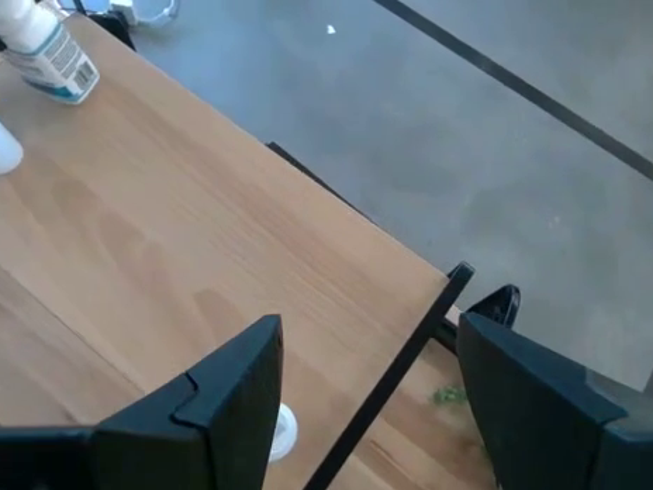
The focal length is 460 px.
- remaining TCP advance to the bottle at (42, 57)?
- About 25.9 centimetres.
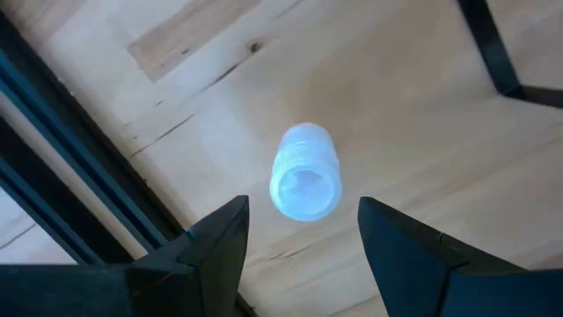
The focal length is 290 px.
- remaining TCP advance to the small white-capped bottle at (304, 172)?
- About 1.8 centimetres.
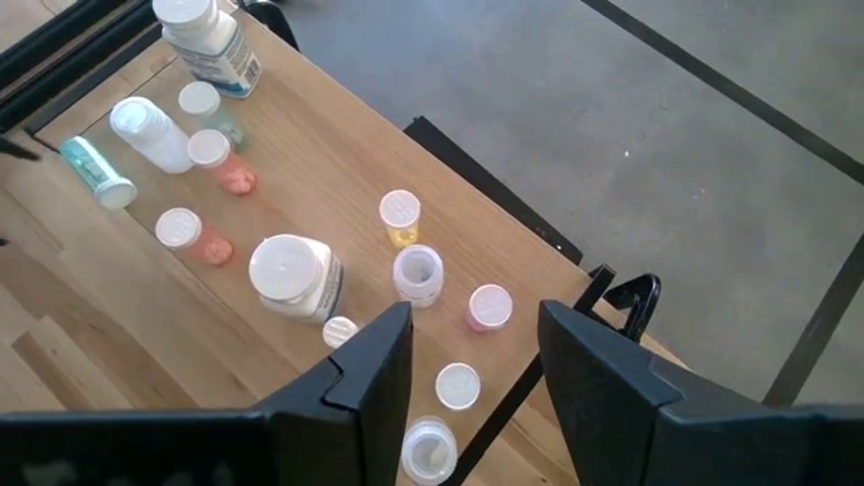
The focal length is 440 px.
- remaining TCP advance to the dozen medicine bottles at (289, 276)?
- About 13.3 centimetres.
